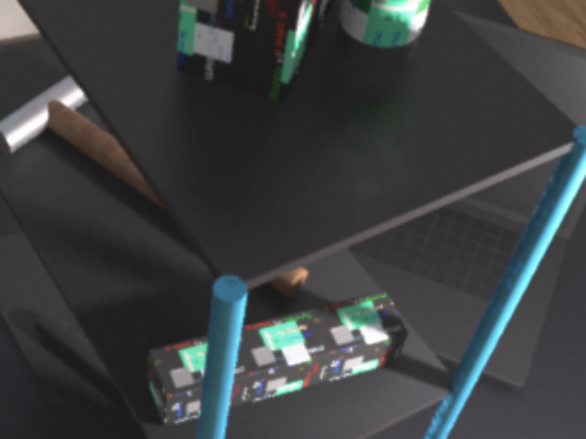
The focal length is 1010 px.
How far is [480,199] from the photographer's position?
1.224 metres

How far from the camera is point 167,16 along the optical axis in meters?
0.591

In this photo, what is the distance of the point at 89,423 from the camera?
0.975 metres

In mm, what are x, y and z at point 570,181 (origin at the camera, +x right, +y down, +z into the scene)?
(152, -20, 582)

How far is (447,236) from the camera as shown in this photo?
1193 mm

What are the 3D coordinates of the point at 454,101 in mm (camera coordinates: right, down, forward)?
(87, -63, 572)

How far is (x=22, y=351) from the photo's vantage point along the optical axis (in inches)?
40.14

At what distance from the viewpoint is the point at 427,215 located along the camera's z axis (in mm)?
1210

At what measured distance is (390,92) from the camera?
1.872ft

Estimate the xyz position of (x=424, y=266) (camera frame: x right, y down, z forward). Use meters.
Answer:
(0.145, 0.054, 1.158)

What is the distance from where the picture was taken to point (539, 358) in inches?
43.73

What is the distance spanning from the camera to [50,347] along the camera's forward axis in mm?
1026
